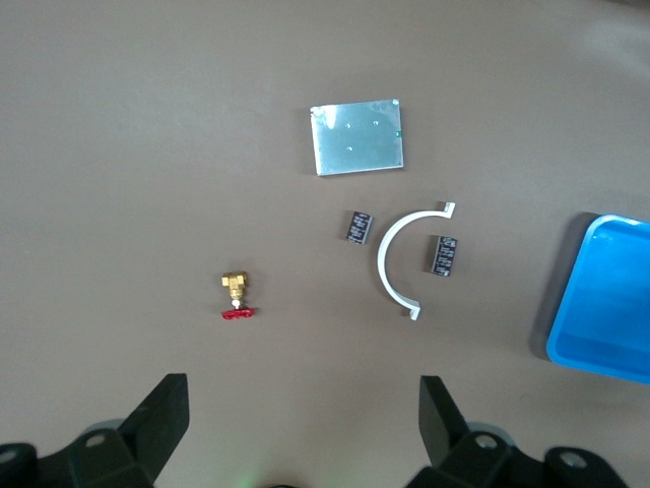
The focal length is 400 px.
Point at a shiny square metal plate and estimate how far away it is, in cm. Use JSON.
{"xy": [358, 136], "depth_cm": 58.2}
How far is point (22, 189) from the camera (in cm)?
61.9
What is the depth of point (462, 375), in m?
0.695
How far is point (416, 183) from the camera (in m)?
0.636
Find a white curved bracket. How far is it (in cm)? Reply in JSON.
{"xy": [407, 302], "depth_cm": 64.6}
